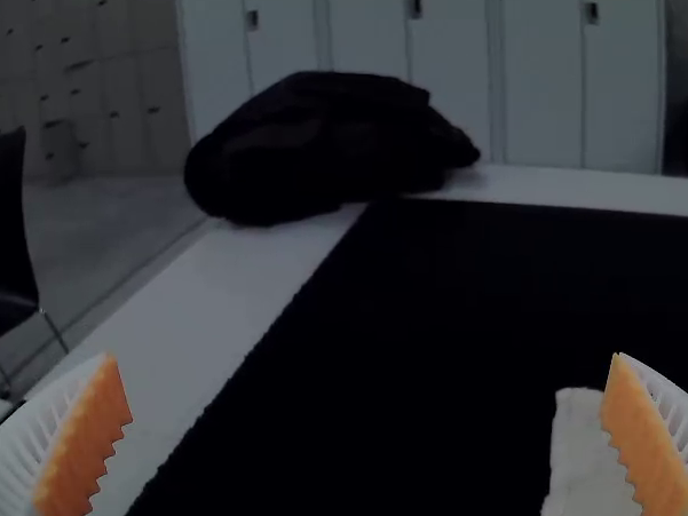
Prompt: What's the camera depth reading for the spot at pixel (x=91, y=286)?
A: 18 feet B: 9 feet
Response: B

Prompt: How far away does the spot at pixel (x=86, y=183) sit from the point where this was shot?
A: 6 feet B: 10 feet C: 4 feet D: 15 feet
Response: D

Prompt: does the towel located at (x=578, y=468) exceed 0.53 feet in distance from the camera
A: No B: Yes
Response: B

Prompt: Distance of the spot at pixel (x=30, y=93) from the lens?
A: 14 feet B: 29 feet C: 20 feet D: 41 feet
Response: A

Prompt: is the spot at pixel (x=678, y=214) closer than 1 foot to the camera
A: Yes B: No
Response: B

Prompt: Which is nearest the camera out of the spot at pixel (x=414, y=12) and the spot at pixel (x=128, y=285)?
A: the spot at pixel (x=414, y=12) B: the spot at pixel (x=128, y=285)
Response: B

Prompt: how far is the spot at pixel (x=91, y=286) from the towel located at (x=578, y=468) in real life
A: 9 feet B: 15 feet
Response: A

